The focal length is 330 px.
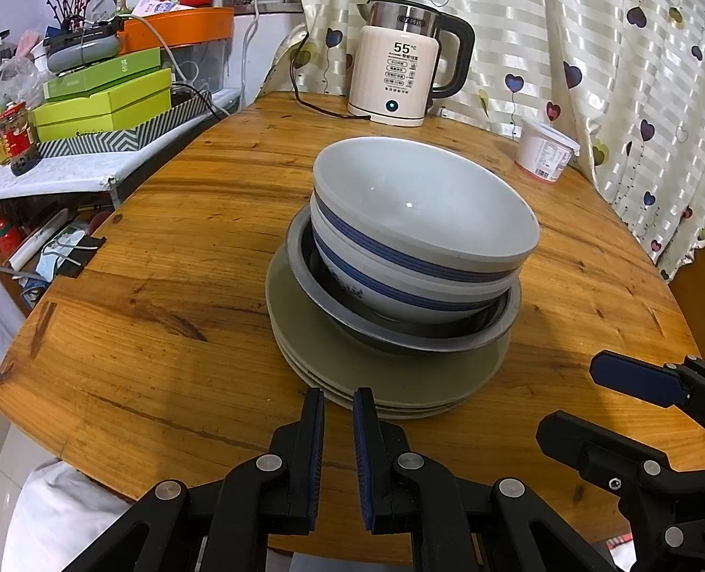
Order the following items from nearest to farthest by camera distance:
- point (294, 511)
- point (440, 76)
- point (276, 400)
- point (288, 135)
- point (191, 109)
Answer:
point (294, 511) < point (276, 400) < point (288, 135) < point (191, 109) < point (440, 76)

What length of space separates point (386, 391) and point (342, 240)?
0.231 ft

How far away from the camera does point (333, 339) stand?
0.520 ft

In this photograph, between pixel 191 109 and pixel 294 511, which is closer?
pixel 294 511

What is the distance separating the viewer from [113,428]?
0.134 metres

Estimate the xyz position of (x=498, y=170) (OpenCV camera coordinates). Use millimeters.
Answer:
(233, -188, 465)

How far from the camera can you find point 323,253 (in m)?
0.143

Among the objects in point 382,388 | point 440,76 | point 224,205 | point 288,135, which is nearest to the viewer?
point 382,388

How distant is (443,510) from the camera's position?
0.188 feet

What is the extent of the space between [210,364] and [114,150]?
1.412 ft

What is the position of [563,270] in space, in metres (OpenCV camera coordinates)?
(0.229, -0.021, 0.302)

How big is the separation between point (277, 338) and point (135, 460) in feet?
0.344

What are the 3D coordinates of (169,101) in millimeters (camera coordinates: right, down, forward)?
(-313, -336, 444)

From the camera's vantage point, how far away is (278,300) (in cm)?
17.0

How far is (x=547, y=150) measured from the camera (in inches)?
17.70

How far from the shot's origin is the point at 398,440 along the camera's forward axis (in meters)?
0.087

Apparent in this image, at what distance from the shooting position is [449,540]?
0.049 meters

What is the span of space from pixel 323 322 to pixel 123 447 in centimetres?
13.2

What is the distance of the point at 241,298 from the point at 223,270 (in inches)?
1.26

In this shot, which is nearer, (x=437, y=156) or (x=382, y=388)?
(x=382, y=388)

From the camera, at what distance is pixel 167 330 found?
18.5cm

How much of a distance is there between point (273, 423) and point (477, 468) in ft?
0.381

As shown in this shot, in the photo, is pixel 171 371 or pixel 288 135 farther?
pixel 288 135
